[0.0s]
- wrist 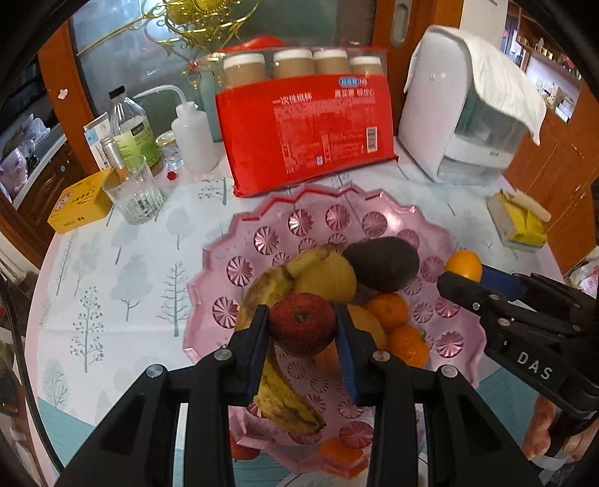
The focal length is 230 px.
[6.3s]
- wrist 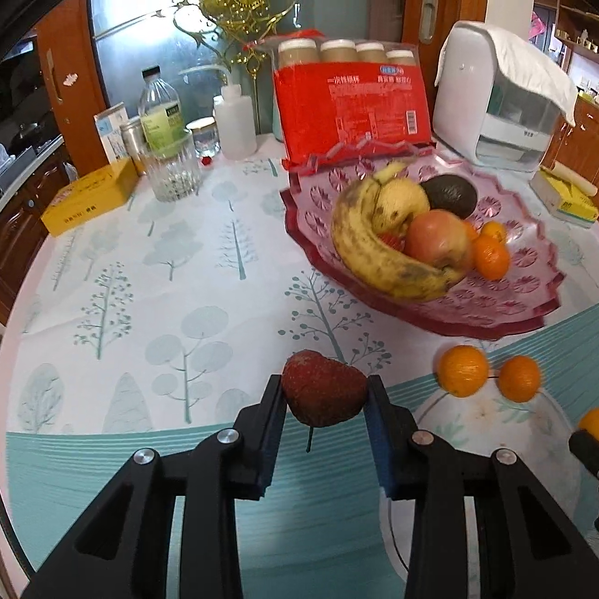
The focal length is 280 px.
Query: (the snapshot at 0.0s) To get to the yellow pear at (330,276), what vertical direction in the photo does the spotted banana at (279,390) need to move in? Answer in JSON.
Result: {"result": "up"}
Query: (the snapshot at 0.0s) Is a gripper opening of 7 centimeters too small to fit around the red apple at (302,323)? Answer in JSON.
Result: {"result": false}
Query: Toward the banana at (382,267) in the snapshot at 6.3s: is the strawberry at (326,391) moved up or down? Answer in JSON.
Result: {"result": "up"}
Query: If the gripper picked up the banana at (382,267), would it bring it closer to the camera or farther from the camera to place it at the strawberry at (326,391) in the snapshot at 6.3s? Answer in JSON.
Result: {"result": "closer"}
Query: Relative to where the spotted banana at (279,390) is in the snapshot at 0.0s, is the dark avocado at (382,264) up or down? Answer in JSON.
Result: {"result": "up"}
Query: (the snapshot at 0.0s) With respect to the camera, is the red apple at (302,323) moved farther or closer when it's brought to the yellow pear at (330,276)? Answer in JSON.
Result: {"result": "farther"}
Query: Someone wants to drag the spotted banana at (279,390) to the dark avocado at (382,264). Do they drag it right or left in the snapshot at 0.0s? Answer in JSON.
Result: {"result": "right"}
